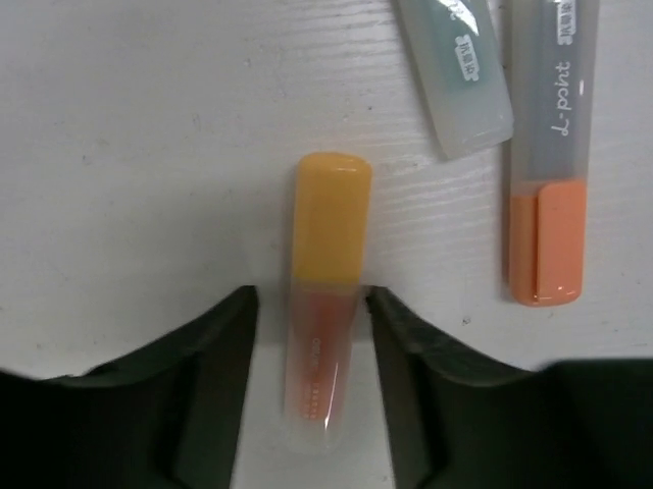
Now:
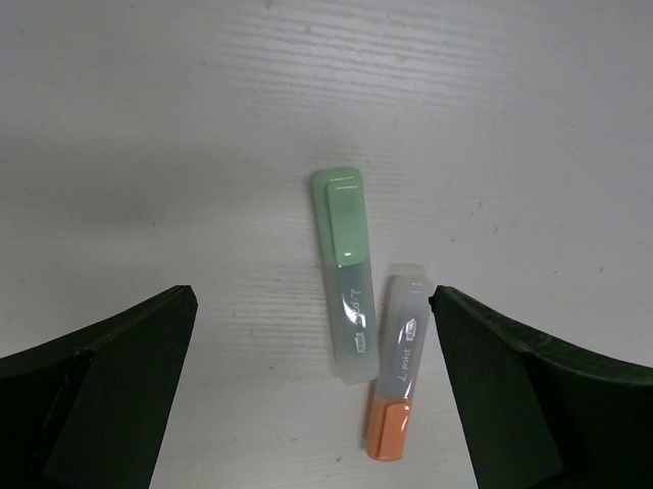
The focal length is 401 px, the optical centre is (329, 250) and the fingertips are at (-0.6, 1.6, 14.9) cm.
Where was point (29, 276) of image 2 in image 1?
out of view
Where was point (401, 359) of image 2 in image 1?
[553, 87]
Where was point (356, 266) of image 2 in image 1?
out of view
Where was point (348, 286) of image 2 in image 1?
out of view
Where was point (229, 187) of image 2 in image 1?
out of view
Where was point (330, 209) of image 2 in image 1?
out of view
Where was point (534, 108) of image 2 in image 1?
out of view
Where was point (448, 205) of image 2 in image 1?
out of view
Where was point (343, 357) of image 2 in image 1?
[440, 106]
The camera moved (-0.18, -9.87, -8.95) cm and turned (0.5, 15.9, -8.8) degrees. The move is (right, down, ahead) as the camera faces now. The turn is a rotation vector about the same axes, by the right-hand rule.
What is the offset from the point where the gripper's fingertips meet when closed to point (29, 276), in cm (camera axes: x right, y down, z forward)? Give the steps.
Match in image 1: out of view, so can't triangulate
Depth by eye ~ 17.8 cm
Right of the camera ~ -13.5 cm
Down from the camera ~ 1.2 cm
Offset = (right, down, depth) - fingertips = (-13.5, 1.2, 17.8) - (-0.6, 1.6, 14.9) = (-12.9, -0.4, 2.9) cm
Would closing now pinch that exact spot? no
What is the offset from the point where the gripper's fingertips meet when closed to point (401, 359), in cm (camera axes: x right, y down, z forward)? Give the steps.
Match in image 1: (553, 87)
Lens distortion: small
With the camera's turn undone = (553, 87) rotated by (-0.5, -15.9, 8.8) degrees = (442, 133)
Shift in y = 133 - 359 = -226 px
Pixels from centre = 133 - 250 = -117 px
Depth = (focal length * move down - pixels from centre * move ahead) / shift = (401 * (-9.87) - (-117) * (-8.95)) / (-226) = (-3957.87 - 1047.15) / (-226) = -5005.02 / (-226) = 22.1 cm
Right of the camera = (x - centre x) * depth / focal length = (401 - 329) * 22.1 / 401 = 4.0 cm
Down from the camera = (y - centre y) * depth / focal length = (359 - 250) * 22.1 / 401 = 6.0 cm
Offset = (right, down, depth) - fingertips = (4.0, 6.0, 22.1) - (-0.6, 1.6, 14.9) = (4.6, 4.4, 7.2) cm
Would closing now pinch that exact spot? no
